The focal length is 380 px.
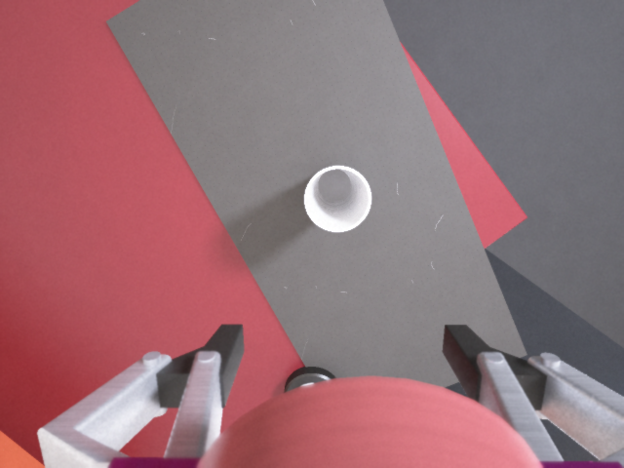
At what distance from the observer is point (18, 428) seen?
0.643 metres

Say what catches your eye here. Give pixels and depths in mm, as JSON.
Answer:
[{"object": "cup", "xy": [337, 199], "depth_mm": 520}]

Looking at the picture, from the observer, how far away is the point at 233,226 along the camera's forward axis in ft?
1.764

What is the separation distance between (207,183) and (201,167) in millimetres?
23

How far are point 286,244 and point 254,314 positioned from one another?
123 millimetres

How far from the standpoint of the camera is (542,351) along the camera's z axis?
0.713m

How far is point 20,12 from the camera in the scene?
474 millimetres

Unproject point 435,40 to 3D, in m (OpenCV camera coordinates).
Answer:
(0.340, -0.533, 1.045)

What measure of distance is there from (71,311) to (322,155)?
17.70 inches

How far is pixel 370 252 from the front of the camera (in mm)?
543

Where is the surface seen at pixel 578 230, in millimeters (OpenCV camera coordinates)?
(826, -11, 1175)

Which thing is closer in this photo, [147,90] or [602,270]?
[147,90]

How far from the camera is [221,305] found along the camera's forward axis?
57.3 cm

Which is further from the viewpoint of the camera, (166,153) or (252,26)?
(166,153)

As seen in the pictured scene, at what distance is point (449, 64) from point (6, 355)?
118.9 cm

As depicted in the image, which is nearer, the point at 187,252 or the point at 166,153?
the point at 166,153

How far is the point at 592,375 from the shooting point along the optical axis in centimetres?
61.3

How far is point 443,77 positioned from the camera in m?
1.069
